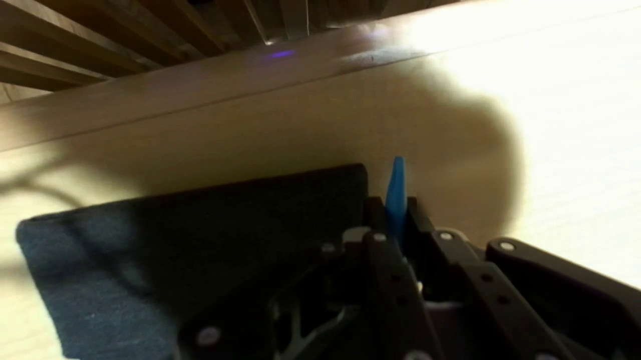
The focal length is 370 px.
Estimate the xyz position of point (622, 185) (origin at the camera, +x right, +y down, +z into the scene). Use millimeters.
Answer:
(198, 2, 243)

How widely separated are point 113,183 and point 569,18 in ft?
0.934

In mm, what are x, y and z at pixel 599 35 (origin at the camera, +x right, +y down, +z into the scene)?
(164, -87, 218)

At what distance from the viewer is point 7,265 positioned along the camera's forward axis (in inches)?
8.83

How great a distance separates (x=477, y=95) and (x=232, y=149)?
0.494 ft

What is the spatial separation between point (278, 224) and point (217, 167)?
5.1 cm

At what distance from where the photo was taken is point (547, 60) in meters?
0.219

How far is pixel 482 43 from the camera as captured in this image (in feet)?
0.703

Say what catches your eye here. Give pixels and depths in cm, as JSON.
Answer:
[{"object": "beanie", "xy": [211, 225], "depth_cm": 20.8}]

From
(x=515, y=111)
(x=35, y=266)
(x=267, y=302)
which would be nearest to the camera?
(x=267, y=302)

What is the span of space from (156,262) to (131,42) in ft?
0.649

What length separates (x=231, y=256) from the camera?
211 millimetres

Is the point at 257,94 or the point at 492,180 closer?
the point at 257,94

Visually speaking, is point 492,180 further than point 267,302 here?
Yes

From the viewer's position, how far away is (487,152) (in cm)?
23.0

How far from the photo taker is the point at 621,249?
0.835 feet

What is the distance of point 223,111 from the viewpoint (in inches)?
8.38

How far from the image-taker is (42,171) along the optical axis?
213 mm
